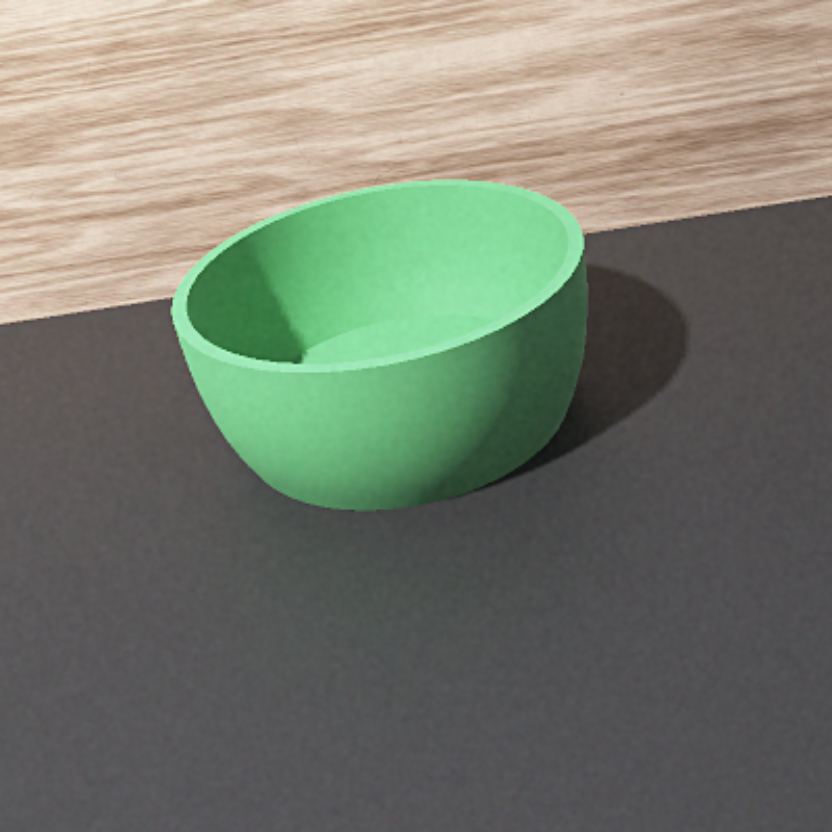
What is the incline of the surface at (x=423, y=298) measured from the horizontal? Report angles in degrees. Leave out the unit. 73
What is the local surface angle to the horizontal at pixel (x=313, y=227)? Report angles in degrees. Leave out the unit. 89
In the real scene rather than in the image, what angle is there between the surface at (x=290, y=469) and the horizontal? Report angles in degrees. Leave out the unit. 76
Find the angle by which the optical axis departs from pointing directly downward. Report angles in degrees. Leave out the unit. 58
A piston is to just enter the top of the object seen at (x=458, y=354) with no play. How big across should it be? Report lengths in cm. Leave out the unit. 10.1
